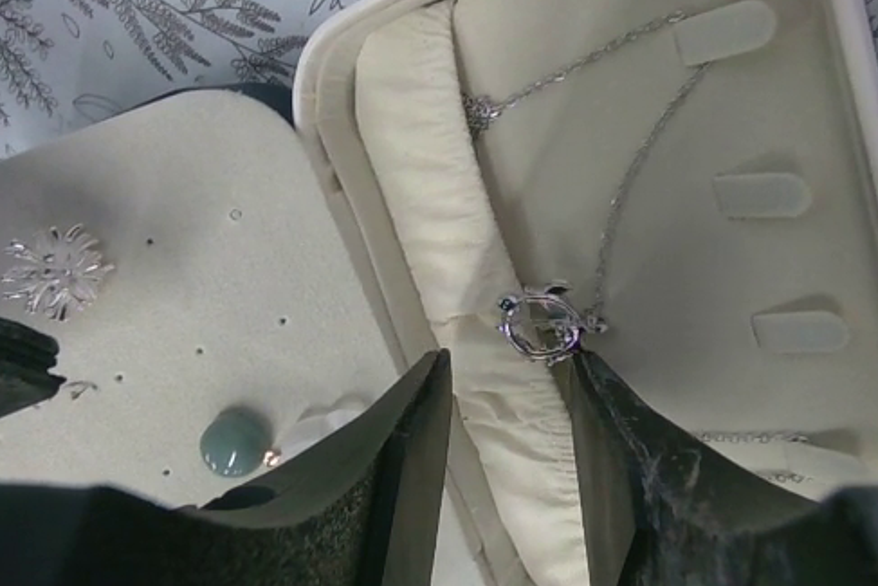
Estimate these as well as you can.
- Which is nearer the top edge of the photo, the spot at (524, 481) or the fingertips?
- the fingertips
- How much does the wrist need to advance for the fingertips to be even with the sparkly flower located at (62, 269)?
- around 0.016 metres
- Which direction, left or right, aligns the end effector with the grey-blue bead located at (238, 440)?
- left
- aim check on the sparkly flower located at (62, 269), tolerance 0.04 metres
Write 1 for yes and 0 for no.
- 0
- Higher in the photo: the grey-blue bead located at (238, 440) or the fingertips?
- the fingertips
